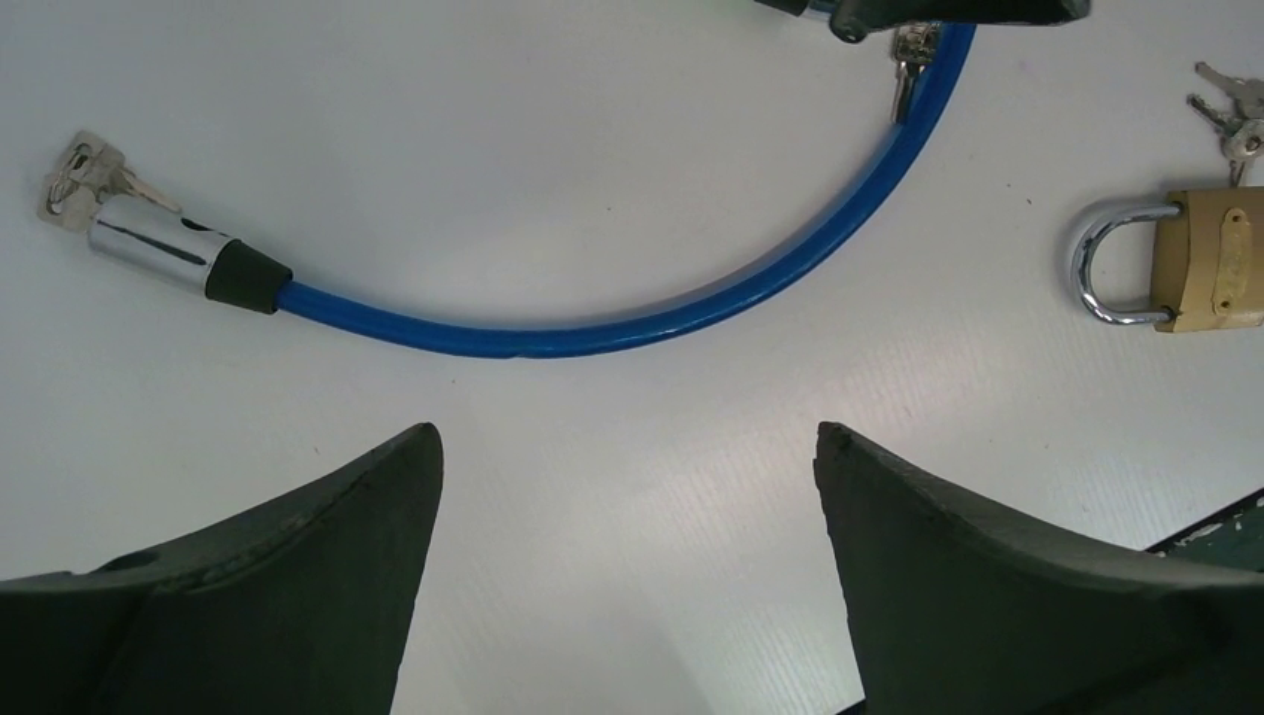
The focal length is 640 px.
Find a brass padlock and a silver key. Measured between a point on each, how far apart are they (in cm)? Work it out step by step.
Brass padlock: pixel (1209, 237), depth ≈ 29.4 cm
Silver key: pixel (914, 45), depth ≈ 27.2 cm
Difference in the image plane ≈ 16.6 cm
Depth difference = 29.4 − 27.2 = 2.2 cm
Straight-line distance = √(difference in the image plane² + depth difference²) = √(16.6² + 2.2²) = 16.7 cm
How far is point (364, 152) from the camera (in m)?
0.250
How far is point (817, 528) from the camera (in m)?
0.306
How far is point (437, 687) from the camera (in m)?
0.292
